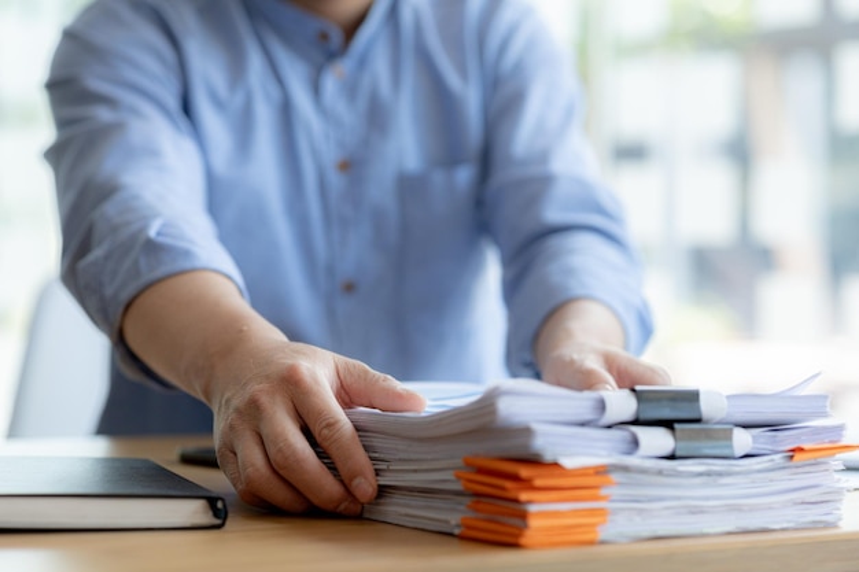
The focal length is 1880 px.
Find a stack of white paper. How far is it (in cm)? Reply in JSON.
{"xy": [604, 462], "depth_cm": 102.7}
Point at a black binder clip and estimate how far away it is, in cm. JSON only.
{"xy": [667, 403], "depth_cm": 107.2}
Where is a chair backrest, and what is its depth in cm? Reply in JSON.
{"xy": [61, 369], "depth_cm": 219.4}
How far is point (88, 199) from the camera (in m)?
1.593
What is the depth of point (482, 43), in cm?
190.2
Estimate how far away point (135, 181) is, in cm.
157.0
